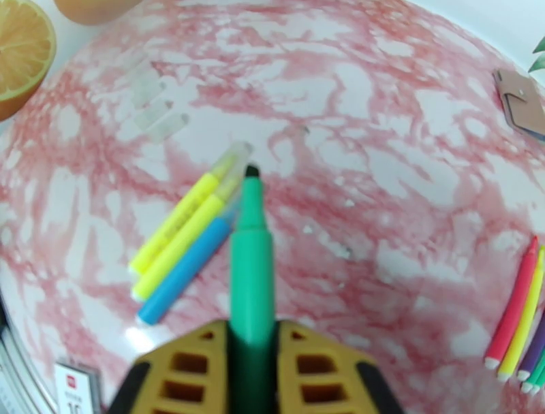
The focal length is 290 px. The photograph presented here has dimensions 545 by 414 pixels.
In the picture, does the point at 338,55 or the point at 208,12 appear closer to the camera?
the point at 338,55

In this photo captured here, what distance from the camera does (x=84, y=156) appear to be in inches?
10.46

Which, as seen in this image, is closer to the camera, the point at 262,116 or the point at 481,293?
the point at 481,293

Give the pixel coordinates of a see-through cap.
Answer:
[235, 155]

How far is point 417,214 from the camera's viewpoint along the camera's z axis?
189mm

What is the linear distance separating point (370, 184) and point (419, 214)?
0.05 m

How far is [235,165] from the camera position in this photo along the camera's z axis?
222mm

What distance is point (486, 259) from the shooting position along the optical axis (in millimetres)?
162

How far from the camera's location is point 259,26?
31.7 cm

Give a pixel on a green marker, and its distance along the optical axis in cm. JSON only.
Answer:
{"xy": [252, 252], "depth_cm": 8.7}

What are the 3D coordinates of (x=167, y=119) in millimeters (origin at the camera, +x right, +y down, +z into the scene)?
(-90, -76, 264)

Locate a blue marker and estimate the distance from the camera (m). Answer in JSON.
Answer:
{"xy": [184, 268], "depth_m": 0.185}

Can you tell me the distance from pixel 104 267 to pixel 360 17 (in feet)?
1.36

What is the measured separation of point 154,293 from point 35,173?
25.4 centimetres

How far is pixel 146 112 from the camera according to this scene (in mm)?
275

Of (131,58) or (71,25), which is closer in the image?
(131,58)

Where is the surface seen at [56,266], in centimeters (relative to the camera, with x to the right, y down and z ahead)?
(-19.5, 6.8, 21.4)

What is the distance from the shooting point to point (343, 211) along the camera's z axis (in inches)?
7.87

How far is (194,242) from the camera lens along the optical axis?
19.5 centimetres

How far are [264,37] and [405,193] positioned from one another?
0.24 meters
